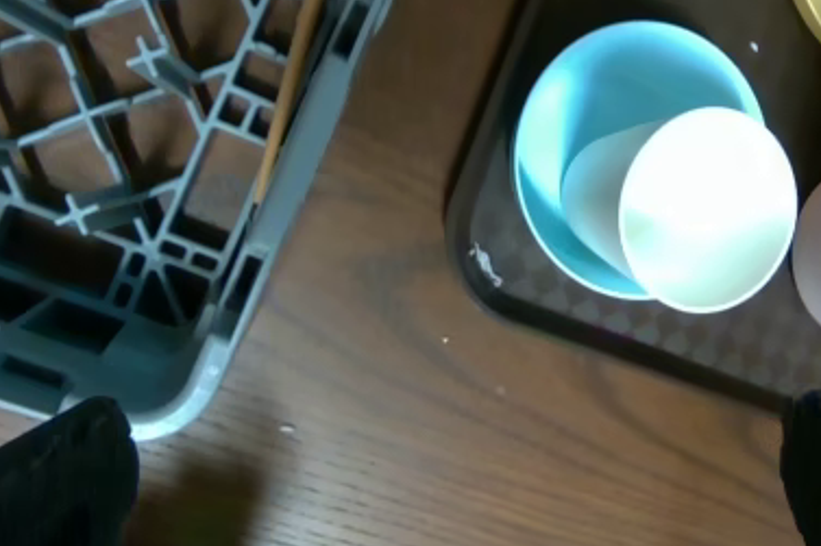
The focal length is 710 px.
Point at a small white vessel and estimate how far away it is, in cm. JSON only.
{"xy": [704, 205], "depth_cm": 27.0}
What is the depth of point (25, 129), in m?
0.29
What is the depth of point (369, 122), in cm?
32.5
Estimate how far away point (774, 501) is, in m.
0.38
